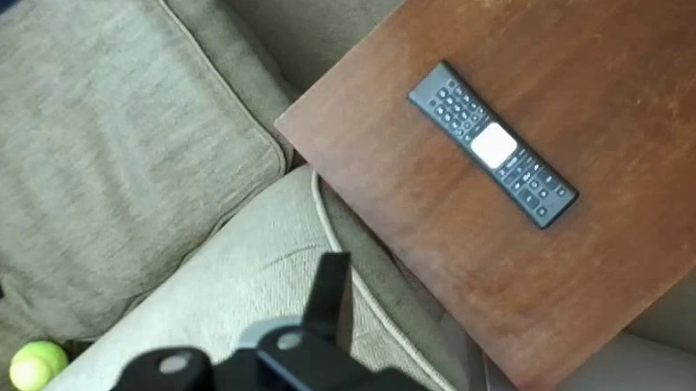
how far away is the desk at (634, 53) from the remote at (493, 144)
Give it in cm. 16.4 centimetres
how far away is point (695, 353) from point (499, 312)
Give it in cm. 68.1 centimetres
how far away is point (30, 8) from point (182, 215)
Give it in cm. 29.8 centimetres
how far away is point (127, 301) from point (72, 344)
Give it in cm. 8.6 centimetres
